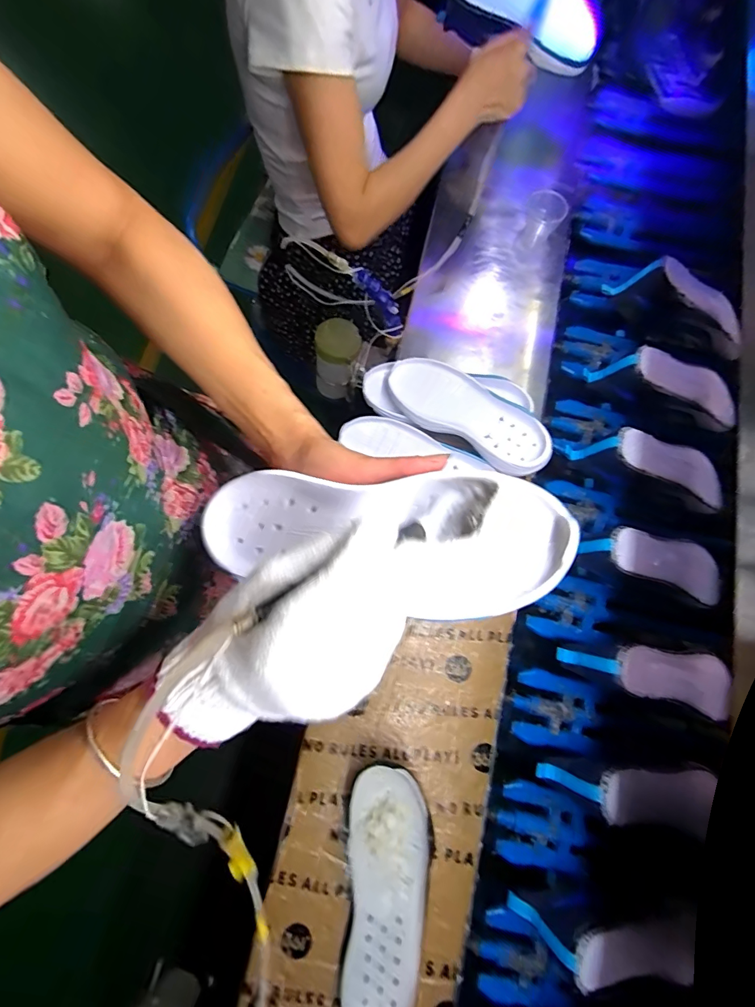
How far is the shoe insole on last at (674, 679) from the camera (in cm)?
54.6
